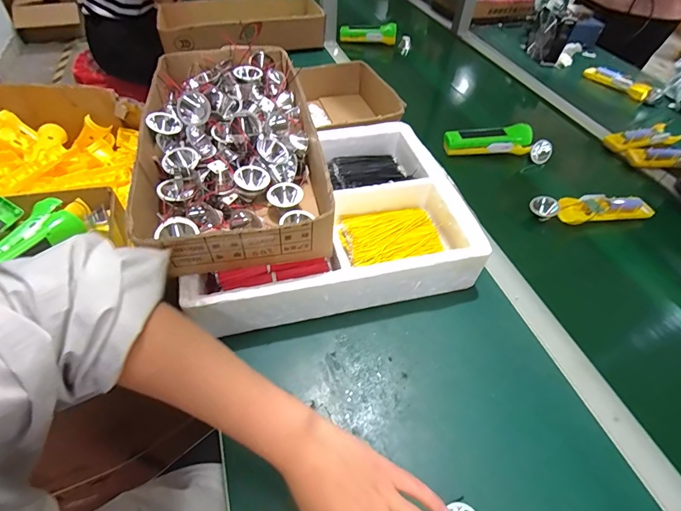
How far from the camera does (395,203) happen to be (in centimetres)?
57.0

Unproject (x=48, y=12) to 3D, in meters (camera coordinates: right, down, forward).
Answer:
(-1.622, -1.349, 2.039)

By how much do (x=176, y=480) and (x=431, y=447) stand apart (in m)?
0.328

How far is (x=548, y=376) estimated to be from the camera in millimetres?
456

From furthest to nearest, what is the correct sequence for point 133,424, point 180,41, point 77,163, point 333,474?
point 180,41 → point 77,163 → point 133,424 → point 333,474

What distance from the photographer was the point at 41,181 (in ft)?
2.192

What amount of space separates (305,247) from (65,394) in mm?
250

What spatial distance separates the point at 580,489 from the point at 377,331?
26.1 cm

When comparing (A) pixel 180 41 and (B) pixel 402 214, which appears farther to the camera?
(A) pixel 180 41

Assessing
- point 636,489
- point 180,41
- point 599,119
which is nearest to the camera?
point 636,489

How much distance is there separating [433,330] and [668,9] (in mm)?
1440

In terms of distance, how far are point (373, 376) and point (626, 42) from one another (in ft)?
4.928

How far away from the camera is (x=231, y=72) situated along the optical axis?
597mm

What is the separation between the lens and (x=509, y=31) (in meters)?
1.161

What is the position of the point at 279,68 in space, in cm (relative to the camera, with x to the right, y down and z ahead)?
(-10.5, -32.5, 63.9)

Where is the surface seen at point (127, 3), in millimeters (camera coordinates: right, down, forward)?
(-723, -854, 1246)

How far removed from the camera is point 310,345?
46.8 centimetres

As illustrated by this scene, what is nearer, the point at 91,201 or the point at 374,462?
the point at 374,462

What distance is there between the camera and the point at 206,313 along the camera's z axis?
414mm

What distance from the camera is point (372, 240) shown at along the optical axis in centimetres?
52.4

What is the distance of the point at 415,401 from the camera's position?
0.426 meters

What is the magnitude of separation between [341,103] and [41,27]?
2.325m

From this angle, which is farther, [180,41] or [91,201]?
[180,41]
